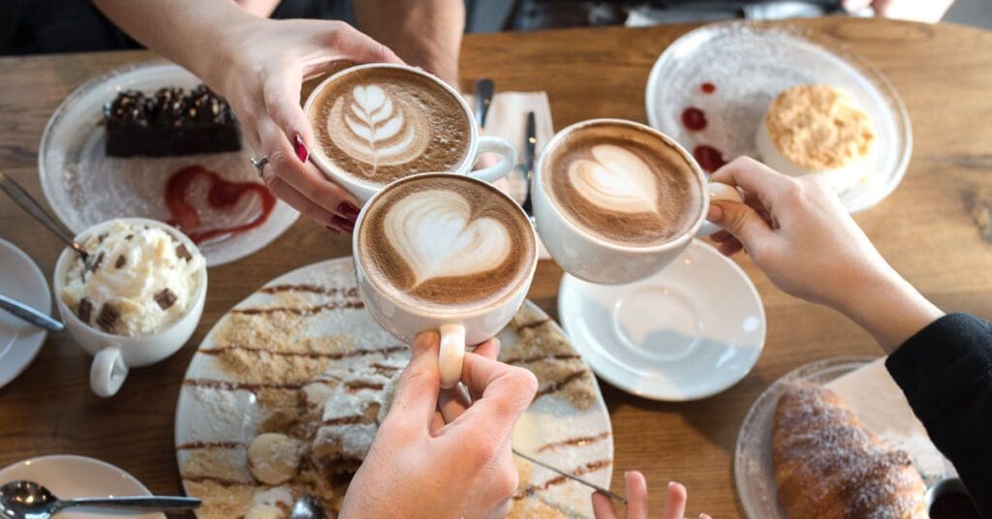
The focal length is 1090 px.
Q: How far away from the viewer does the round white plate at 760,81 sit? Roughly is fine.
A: 99cm
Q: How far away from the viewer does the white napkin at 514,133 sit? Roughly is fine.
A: 90cm
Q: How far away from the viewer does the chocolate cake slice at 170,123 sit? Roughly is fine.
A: 84cm
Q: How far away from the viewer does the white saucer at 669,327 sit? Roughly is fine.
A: 82cm
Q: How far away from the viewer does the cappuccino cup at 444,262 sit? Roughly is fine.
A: 61cm
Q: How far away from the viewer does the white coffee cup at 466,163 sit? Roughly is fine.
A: 68cm
